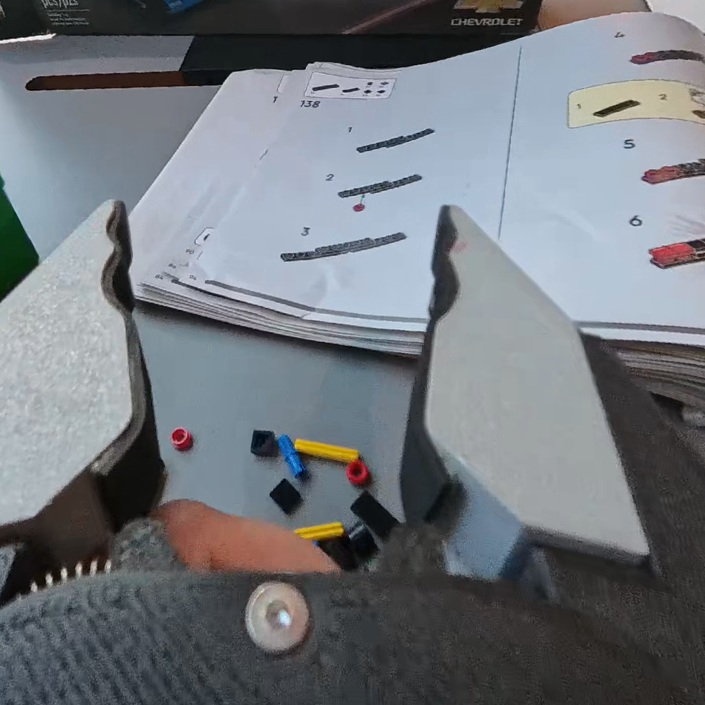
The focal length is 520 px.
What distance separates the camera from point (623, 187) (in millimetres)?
204

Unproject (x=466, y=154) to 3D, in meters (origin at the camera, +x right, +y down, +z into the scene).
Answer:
(0.054, -0.097, 0.247)

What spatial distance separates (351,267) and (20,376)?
16.6cm

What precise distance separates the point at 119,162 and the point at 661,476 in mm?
309

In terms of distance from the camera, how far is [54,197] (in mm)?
275

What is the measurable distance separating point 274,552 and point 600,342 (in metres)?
0.069

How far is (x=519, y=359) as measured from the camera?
0.293ft

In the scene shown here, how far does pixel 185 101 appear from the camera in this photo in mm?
319

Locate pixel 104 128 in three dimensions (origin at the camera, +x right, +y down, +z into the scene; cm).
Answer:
(-16.4, -14.8, 30.7)

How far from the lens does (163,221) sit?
256 mm

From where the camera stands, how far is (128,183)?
28.0cm

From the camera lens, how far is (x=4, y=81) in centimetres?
33.8

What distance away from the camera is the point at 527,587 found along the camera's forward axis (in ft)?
0.230

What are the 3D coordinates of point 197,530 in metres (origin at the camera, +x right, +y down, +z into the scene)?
(-0.030, 0.032, 0.102)

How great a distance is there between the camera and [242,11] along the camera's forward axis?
34.3cm
